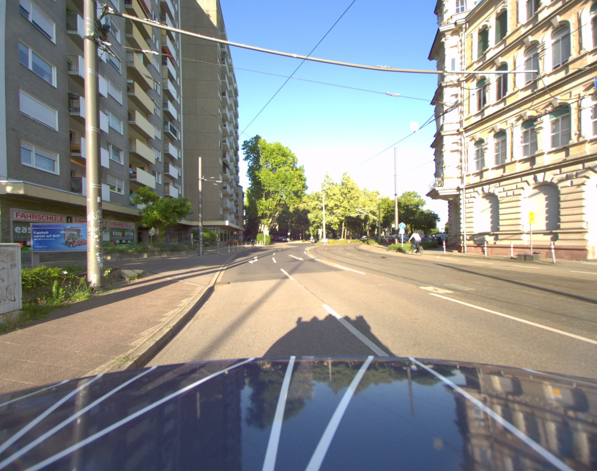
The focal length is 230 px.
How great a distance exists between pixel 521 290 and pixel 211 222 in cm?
3588

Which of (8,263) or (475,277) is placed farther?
(475,277)

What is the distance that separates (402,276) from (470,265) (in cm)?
626

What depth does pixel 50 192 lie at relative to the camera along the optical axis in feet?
40.6

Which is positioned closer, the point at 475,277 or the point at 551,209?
the point at 475,277

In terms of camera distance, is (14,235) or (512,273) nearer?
(512,273)

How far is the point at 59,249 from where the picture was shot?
7.18 metres

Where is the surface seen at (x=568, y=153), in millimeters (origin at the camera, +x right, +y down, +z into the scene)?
(13696, -4130, 12168)

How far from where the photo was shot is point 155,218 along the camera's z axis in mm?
18491

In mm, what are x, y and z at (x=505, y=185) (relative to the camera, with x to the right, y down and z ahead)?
(12907, -3104, 14787)

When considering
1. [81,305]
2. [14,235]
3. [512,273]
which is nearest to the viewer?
[81,305]

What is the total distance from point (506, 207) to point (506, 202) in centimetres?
31

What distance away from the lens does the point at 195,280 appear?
9.10 meters

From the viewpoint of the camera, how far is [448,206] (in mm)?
20219

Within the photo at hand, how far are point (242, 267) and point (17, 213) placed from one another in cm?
1216

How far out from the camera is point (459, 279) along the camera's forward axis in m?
8.43

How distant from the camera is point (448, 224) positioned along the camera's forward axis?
20.2 meters

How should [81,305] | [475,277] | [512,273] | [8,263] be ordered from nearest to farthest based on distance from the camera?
[8,263], [81,305], [475,277], [512,273]

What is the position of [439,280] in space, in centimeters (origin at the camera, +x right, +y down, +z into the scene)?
(510, 164, 849)

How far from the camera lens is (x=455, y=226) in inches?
770

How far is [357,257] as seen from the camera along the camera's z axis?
1787 cm

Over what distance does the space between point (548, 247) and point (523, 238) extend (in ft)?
4.03

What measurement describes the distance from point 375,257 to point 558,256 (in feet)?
30.5
